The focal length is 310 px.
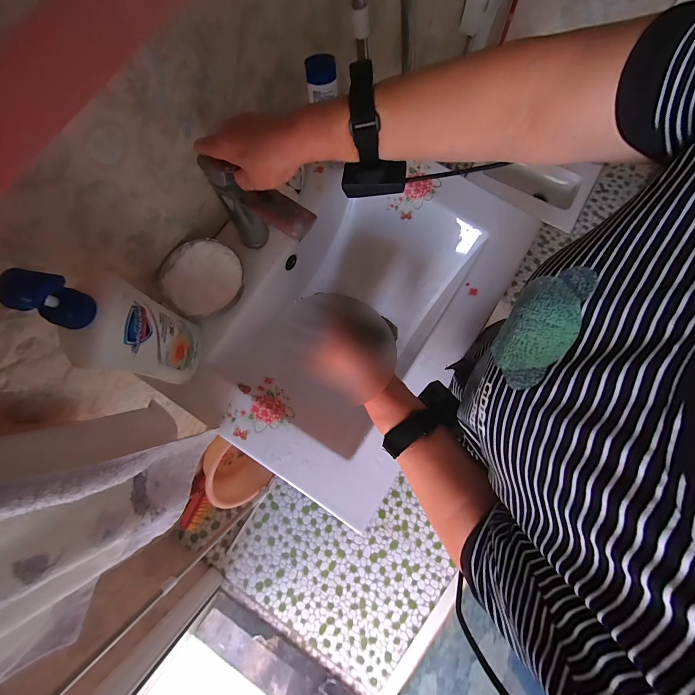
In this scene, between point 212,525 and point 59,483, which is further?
point 212,525

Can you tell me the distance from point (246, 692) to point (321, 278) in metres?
1.640

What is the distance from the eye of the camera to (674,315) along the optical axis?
153 millimetres

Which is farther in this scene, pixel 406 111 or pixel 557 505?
pixel 406 111

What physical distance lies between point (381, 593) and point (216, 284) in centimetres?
123.7

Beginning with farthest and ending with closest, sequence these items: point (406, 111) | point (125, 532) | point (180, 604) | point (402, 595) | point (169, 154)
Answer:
point (402, 595) > point (180, 604) > point (169, 154) > point (125, 532) > point (406, 111)

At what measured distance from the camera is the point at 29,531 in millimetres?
267

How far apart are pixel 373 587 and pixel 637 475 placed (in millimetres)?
1301

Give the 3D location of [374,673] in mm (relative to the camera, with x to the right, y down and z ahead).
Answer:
(93, 1124, 1097)

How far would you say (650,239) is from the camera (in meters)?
0.176

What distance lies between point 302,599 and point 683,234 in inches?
56.85

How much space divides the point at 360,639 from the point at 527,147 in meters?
1.486

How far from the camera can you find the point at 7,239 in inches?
11.68

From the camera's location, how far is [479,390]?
0.250 metres

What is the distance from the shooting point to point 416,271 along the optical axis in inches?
25.07

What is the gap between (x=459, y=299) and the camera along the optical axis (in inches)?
20.62

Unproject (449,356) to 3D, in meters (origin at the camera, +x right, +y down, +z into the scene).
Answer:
(0.158, 0.013, 0.483)

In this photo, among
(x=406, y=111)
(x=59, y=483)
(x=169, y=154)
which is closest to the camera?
(x=59, y=483)

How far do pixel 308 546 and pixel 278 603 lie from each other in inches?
8.47

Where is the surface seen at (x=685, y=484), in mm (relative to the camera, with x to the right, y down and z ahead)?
(139, 56, 128)

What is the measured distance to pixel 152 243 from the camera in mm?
441

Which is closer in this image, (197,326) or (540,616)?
(540,616)

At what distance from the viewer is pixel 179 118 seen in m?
0.376
